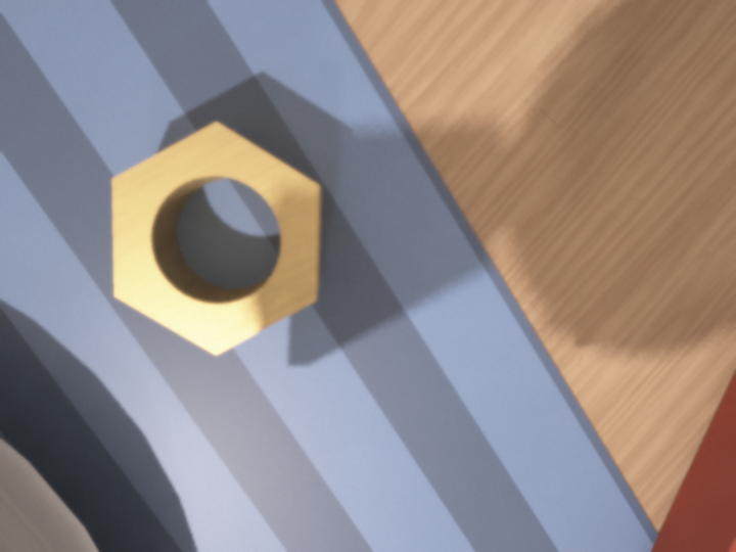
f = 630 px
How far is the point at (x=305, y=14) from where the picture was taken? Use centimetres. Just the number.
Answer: 13.5
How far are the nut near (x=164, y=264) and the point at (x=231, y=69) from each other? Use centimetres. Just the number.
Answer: 4.5
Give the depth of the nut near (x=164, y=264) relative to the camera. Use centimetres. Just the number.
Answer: 12.5
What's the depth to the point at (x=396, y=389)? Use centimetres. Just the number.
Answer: 14.7
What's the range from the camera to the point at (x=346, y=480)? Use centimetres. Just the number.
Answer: 15.0
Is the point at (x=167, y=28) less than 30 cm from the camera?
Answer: Yes
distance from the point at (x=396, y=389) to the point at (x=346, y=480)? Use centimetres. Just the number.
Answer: 2.5
